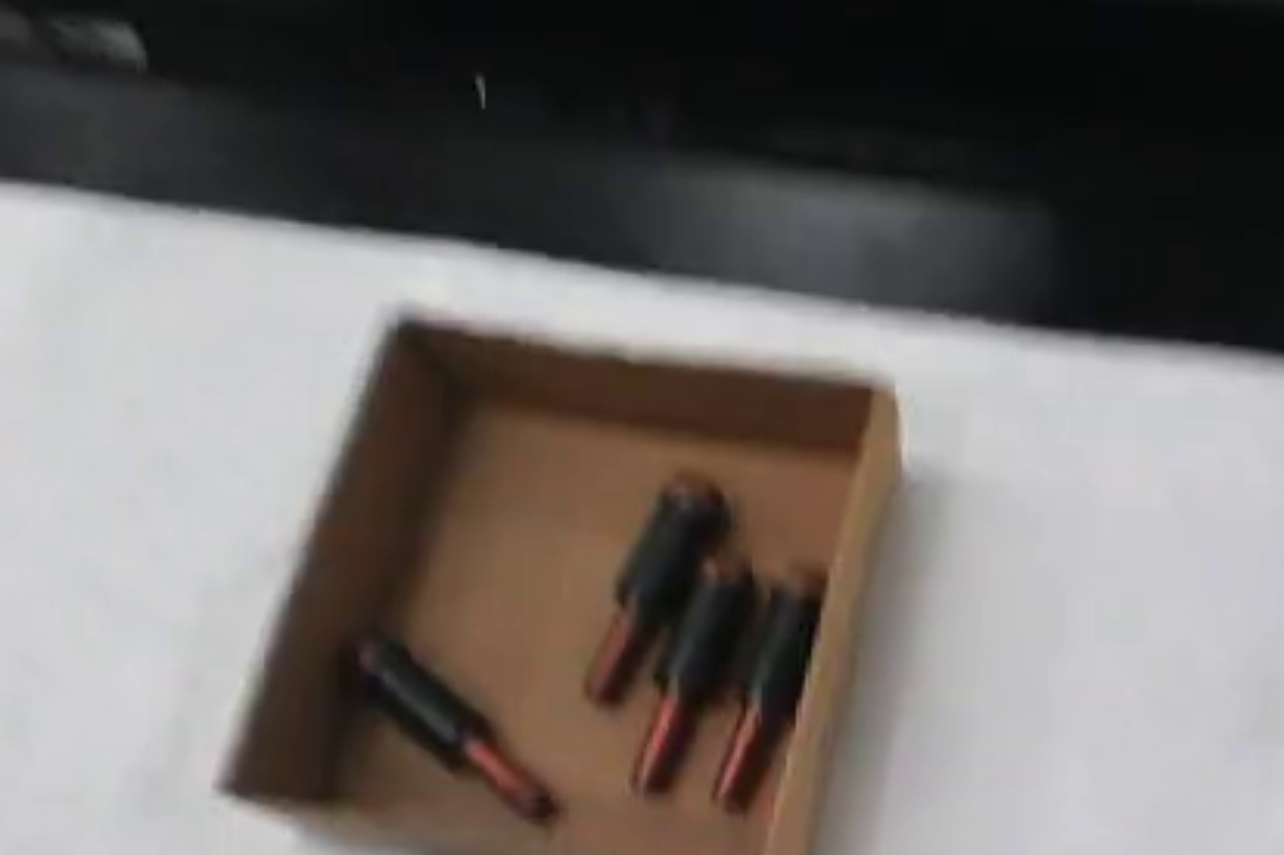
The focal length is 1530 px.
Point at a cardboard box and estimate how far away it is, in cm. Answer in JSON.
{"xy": [502, 520], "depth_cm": 43.4}
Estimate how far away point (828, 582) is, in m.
0.412
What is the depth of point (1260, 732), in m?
0.385
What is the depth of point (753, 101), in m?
0.472
